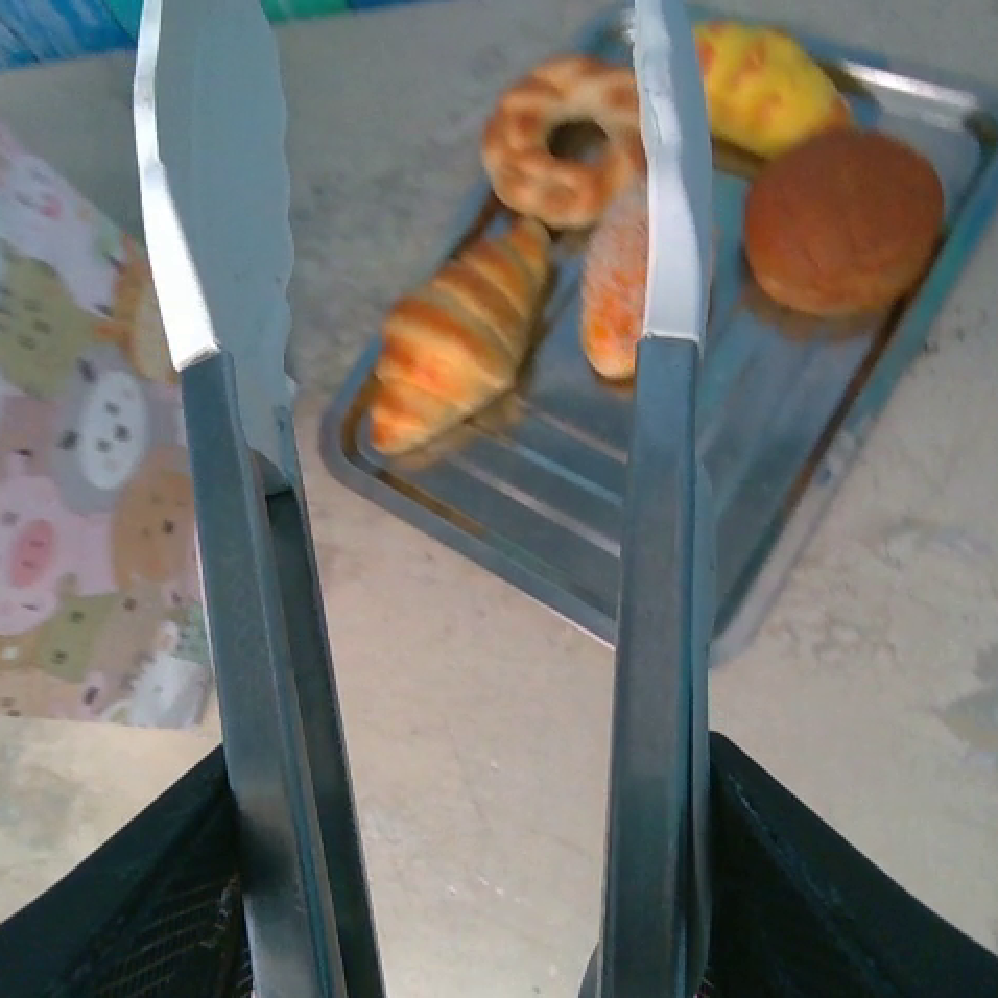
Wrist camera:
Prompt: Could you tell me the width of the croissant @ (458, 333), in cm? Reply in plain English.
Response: I'd say 7.1 centimeters.

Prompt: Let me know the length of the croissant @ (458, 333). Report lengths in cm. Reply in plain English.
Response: around 12.5 centimeters

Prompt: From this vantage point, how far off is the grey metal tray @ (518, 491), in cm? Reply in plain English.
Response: The camera is 43.6 centimeters from the grey metal tray @ (518, 491).

